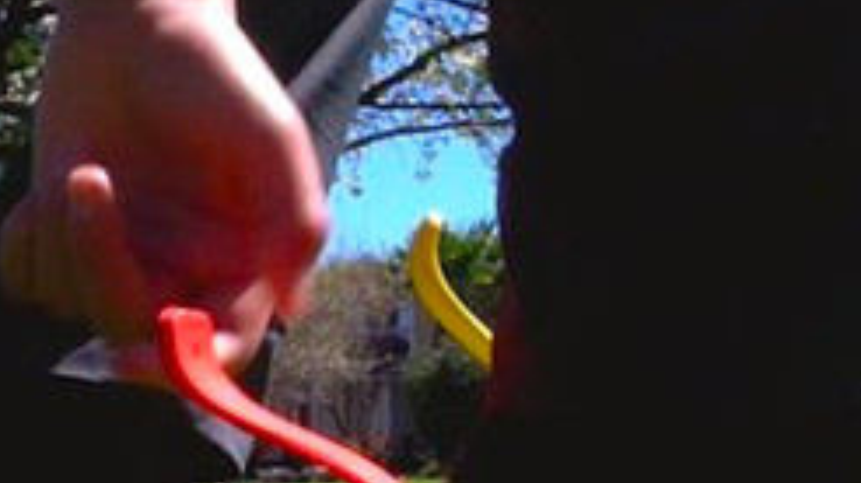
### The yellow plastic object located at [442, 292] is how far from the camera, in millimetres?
891 mm

